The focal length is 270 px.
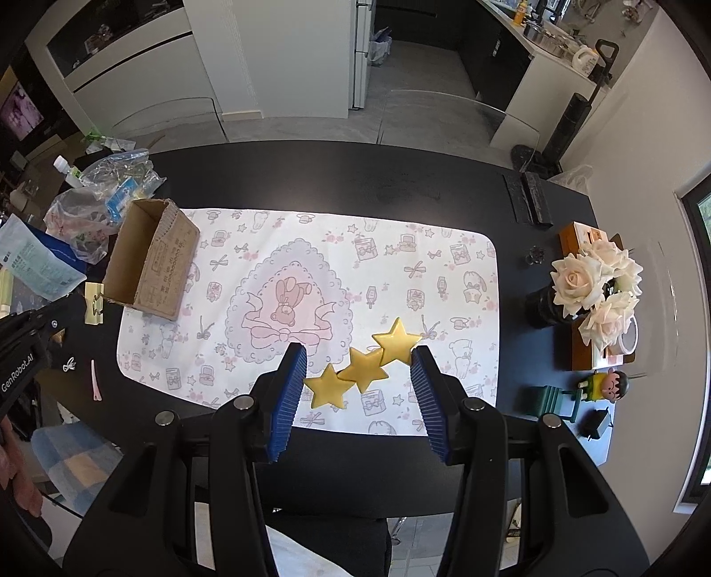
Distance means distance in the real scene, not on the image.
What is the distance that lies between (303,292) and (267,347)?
0.117m

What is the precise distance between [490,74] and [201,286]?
2190mm

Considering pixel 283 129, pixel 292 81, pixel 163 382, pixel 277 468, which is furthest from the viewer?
pixel 283 129

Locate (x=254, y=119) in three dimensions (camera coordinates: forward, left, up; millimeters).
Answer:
(1582, 714, 1135)

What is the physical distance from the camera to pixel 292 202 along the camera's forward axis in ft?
1.752

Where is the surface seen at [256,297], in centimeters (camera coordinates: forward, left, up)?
(47.3, 18.1, -2.8)

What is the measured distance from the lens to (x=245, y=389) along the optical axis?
424 millimetres

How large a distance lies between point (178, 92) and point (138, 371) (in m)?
1.905

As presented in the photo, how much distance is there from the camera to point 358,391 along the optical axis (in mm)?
432

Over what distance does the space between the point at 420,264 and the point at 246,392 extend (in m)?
0.393

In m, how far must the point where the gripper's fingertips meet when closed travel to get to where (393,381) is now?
0.343

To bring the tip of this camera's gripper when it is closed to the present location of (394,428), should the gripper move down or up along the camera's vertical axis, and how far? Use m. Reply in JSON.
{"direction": "down", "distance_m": 0.214}

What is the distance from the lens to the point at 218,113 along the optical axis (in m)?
1.516

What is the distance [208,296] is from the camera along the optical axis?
1.540 ft

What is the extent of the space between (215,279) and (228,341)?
12.3cm

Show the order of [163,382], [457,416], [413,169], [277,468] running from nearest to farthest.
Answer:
[457,416], [277,468], [163,382], [413,169]

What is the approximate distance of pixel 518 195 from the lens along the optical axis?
0.566 meters

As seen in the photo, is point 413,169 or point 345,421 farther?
point 413,169

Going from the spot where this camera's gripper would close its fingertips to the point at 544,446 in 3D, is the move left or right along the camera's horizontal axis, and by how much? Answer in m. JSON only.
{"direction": "right", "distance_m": 0.051}

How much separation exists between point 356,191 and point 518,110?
1.464m

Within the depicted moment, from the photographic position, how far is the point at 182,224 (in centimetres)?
43.1

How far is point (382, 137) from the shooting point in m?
1.458

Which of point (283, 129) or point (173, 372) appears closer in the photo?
point (173, 372)

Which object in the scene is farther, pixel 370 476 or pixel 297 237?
pixel 297 237

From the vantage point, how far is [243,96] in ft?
4.551

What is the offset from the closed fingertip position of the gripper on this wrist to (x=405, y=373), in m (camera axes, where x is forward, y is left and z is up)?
(0.314, -0.083, -0.120)

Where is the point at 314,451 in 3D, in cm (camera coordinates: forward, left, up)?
(39.8, 7.1, -28.9)
